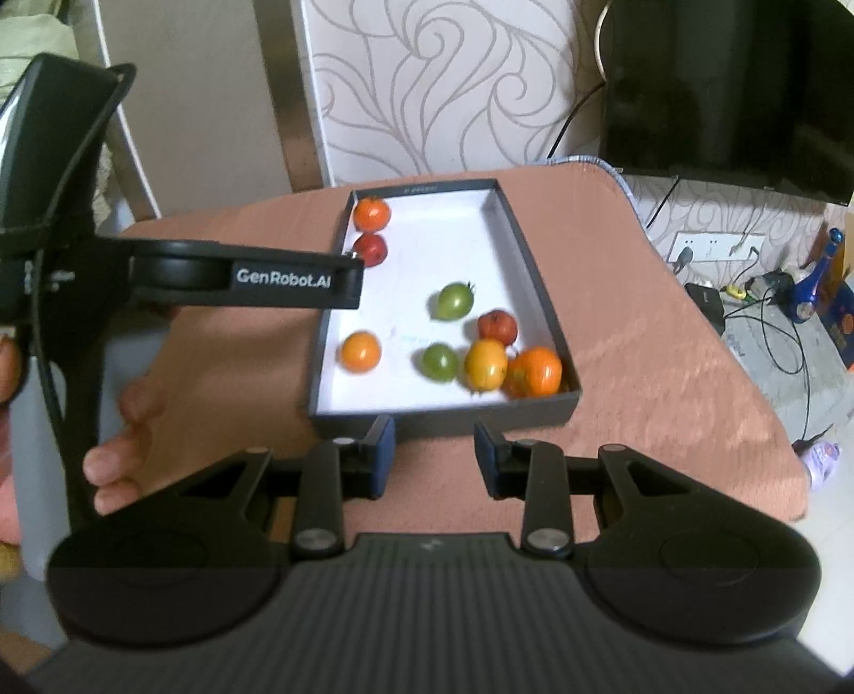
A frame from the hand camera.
> Tell me how far it is between the dark TV located at x=707, y=58 and the box located at x=449, y=232. I need it in cm. Round it. Use a full sentence.
The box located at x=449, y=232 lies at a distance from the dark TV located at x=707, y=58 of about 55cm.
> How far off is the green tomato located at x=455, y=302 from whoever took this picture, in cm? Round it. Use a full sentence.
The green tomato located at x=455, y=302 lies at roughly 32cm from the camera.
> need width of the green tomato located at x=455, y=302
I need it in cm. Round it. Use a full sentence.
The green tomato located at x=455, y=302 is approximately 3cm in width.
